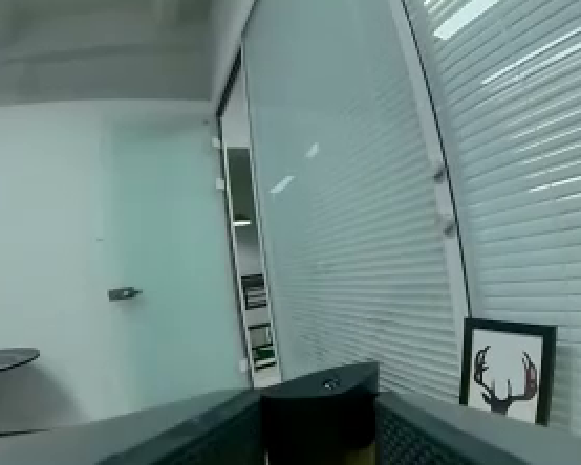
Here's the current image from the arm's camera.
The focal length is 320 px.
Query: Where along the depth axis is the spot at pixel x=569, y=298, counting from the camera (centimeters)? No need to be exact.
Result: approximately 33 cm
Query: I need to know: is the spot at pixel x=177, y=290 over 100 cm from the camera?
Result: yes
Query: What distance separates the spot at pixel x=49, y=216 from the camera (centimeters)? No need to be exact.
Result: approximately 205 cm
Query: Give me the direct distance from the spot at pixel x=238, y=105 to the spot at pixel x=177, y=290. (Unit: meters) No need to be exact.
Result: approximately 1.46 m
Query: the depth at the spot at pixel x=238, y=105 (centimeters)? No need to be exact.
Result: approximately 236 cm
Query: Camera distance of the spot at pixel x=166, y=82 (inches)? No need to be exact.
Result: approximately 96 in
